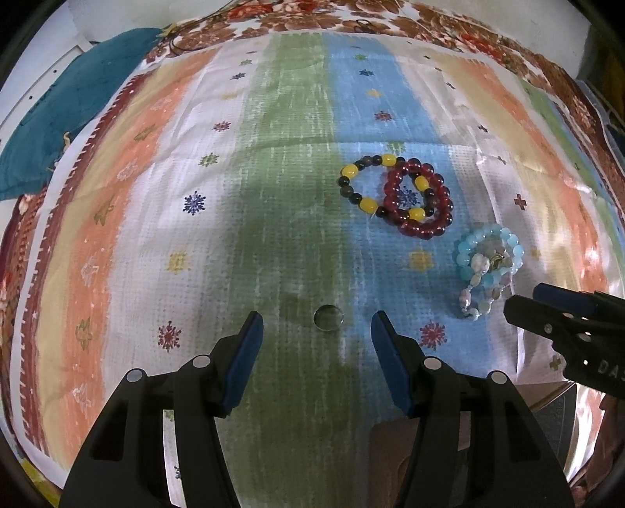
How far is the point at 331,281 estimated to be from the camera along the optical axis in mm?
169

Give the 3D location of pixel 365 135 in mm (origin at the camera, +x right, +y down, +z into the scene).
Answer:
(51, -127, 222)

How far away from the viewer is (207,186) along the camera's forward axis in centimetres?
20.0

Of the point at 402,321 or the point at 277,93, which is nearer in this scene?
the point at 402,321

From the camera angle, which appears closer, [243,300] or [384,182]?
[243,300]

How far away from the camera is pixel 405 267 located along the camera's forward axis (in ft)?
0.57

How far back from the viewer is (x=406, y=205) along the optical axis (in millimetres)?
190

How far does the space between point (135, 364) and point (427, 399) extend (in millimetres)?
201

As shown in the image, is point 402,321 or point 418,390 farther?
point 402,321

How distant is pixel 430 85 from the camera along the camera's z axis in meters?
0.27

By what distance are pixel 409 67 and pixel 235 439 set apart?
0.52 m

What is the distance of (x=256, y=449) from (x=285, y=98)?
0.35m

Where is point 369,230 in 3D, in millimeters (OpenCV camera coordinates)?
(42, -21, 184)

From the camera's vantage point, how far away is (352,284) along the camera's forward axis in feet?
0.55

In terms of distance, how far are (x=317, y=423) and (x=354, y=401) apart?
29 millimetres

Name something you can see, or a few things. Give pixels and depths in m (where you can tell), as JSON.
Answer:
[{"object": "yellow-and-dark bracelet", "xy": [353, 170]}, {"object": "teal cloth", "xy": [66, 113]}, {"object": "floral bedspread", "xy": [351, 19]}, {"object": "striped cloth", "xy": [289, 164], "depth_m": 0.209}, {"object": "blue bracelet", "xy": [464, 250]}, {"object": "red bracelet", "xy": [429, 231]}]

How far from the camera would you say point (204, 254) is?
174 mm

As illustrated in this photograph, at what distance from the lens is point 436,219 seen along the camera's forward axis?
0.18 meters
